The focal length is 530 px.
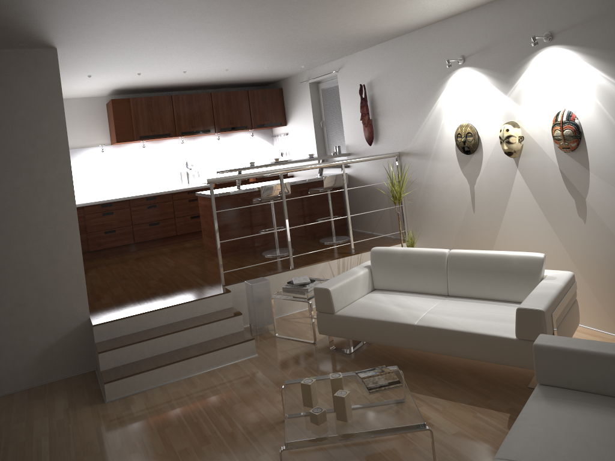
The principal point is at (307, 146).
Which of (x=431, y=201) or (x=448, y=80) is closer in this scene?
(x=448, y=80)

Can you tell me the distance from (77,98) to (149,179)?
1612mm

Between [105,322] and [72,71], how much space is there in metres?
2.78

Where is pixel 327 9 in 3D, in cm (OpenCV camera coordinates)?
(16, -111, 429)

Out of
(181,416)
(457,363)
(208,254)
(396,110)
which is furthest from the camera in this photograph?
(208,254)

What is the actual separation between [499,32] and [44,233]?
431 centimetres

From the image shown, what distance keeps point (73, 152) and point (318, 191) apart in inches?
150

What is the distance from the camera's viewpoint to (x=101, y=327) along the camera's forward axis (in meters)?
4.37

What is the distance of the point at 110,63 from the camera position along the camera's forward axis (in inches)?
216

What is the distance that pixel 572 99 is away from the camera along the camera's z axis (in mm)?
4130

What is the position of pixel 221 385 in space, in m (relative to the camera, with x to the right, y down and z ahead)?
(-0.65, 1.80, 3.96)

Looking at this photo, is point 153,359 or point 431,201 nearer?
point 153,359

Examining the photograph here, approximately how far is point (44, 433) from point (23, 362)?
96 centimetres

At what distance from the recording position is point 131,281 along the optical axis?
5.76 metres

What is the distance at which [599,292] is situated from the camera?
4.10 m

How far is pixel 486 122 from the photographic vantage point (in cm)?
493

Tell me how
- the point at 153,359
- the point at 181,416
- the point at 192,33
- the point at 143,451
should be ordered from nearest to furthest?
the point at 143,451, the point at 181,416, the point at 153,359, the point at 192,33

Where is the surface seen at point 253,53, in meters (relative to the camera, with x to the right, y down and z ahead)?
(-0.61, -1.04, 5.88)

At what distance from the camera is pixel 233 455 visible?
3041 millimetres

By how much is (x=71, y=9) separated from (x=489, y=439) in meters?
3.64

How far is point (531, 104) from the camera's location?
14.7 feet

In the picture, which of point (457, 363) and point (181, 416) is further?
point (457, 363)

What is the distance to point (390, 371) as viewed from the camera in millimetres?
3203
